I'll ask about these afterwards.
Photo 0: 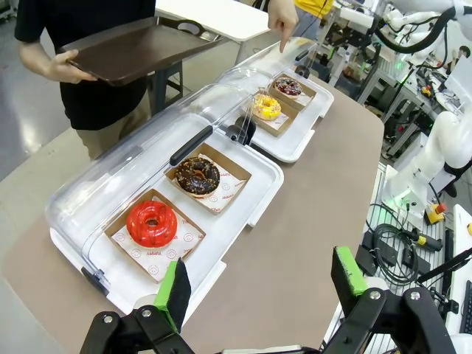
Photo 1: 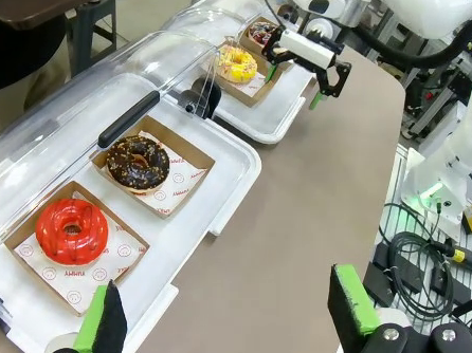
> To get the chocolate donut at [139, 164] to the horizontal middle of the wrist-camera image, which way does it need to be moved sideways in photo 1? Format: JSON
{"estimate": "right"}
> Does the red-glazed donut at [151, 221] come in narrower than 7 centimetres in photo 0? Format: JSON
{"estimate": false}
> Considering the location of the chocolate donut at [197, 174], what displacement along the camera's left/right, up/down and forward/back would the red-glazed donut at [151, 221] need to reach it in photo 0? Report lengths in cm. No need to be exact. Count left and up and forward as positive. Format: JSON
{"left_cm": -8, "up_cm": 9, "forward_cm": 9}
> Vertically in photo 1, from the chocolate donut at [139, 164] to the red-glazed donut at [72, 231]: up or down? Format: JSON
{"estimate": "down"}
